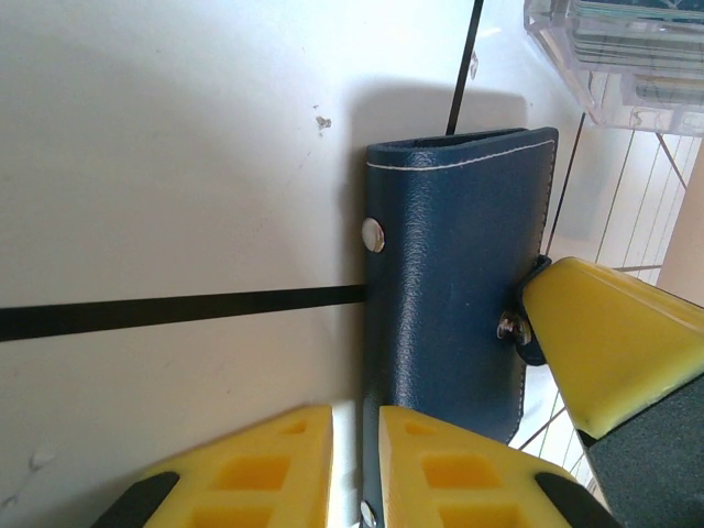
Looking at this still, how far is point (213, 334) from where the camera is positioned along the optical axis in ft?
0.226

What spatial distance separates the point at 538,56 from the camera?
13.0 cm

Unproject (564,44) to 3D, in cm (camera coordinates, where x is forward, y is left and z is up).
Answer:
(12.6, -6.3, 6.5)

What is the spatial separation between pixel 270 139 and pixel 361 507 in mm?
97

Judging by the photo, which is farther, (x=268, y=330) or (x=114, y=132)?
(x=268, y=330)

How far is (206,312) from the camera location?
2.63 inches

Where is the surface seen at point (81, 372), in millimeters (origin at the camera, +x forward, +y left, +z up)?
(55, 34, -14)

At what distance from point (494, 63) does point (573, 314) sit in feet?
0.220

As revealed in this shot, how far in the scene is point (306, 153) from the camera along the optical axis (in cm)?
7.3

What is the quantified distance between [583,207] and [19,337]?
0.224 m

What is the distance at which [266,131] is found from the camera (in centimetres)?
6.6

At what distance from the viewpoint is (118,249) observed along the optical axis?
0.055 m

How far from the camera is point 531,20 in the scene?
0.383 ft

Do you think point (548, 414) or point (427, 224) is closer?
point (427, 224)

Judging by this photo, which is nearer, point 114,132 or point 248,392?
point 114,132

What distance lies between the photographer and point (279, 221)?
0.073m

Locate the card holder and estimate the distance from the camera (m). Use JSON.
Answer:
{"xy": [462, 286], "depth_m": 0.097}

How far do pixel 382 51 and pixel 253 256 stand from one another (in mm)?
45
